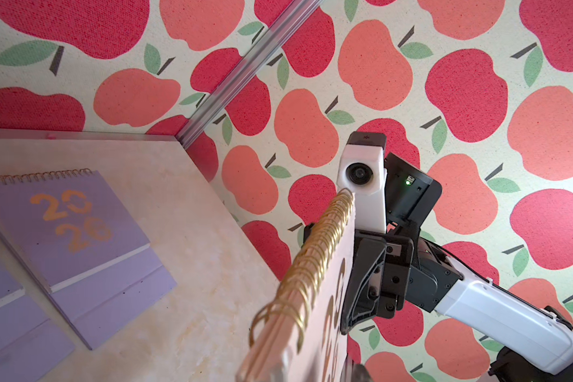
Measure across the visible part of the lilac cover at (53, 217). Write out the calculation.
Real span ≈ 15.4 cm
Endpoints: (14, 247), (104, 180)
Span in the image = √((104 − 14)² + (247 − 180)²) = 112 px
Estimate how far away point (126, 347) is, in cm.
34.0
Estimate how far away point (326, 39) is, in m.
0.63
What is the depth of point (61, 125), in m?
0.45
